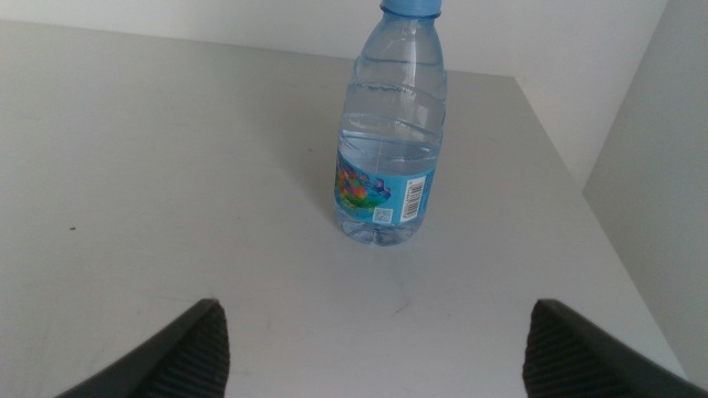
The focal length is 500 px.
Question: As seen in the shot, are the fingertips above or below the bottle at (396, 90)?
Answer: below

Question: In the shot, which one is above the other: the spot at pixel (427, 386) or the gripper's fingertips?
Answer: the gripper's fingertips

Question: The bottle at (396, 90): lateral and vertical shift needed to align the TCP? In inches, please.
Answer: 0.6 inches right, 1.2 inches up

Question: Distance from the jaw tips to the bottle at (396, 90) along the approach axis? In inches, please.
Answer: 7.2 inches

